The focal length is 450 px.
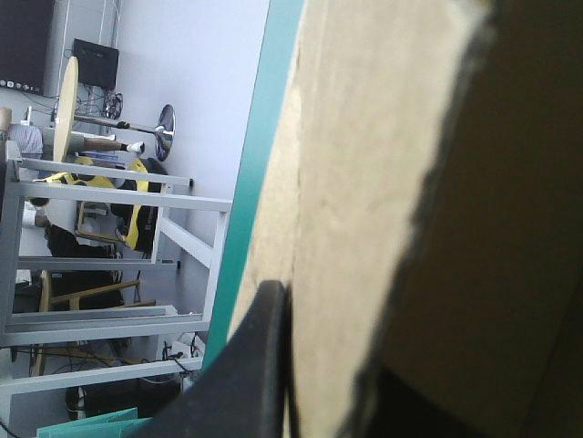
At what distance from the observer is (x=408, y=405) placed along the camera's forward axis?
0.07 meters

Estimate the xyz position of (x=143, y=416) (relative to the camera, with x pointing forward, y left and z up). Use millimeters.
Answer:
(2186, 693, -1057)

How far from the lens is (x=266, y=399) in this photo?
68 mm

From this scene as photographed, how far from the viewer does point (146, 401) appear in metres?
2.23

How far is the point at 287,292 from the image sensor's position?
107 millimetres

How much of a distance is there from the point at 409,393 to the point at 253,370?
2.5 cm

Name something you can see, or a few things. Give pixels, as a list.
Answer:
- board (365, 182)

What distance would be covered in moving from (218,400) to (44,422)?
2.55 m

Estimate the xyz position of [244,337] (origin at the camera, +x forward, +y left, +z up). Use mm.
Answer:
(88, 8, -27)

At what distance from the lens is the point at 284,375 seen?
0.09 metres

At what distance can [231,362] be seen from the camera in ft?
0.26

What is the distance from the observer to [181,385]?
225.5 cm

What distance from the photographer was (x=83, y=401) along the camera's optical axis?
215.4 centimetres
